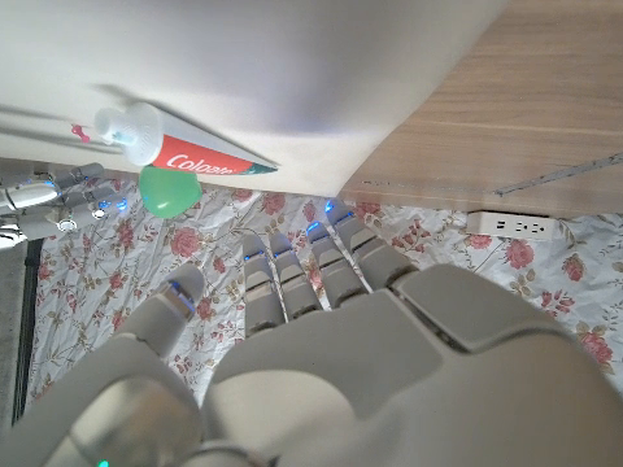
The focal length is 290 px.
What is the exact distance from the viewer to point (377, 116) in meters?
0.181

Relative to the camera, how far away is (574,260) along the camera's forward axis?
624 millimetres

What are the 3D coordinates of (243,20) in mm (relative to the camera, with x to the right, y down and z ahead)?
(-25, -72, 107)

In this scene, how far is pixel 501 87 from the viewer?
153 millimetres

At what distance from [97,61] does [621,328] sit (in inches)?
34.18

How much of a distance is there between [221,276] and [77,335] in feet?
1.671

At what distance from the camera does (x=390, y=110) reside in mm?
173

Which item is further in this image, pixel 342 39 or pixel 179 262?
pixel 179 262

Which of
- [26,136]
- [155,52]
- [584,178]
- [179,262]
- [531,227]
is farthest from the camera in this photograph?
[179,262]

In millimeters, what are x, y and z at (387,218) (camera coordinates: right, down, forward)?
(180, -32, 706)

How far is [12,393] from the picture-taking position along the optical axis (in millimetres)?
886

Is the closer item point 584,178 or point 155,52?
point 155,52

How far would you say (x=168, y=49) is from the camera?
5.19 inches

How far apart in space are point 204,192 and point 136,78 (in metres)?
0.653

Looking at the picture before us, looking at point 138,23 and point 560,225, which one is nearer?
point 138,23

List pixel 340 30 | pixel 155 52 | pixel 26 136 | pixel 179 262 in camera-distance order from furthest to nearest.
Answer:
1. pixel 179 262
2. pixel 26 136
3. pixel 155 52
4. pixel 340 30

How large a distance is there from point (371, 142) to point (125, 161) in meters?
0.396

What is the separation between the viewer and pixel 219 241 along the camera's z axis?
2.563ft

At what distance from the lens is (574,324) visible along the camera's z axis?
2.016 ft

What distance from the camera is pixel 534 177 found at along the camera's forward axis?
32.0 cm

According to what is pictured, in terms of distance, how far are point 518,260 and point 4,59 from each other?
0.824m

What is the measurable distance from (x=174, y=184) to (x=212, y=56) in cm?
27.8

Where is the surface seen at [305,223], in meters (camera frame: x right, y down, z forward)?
(-0.016, -0.021, 0.732)
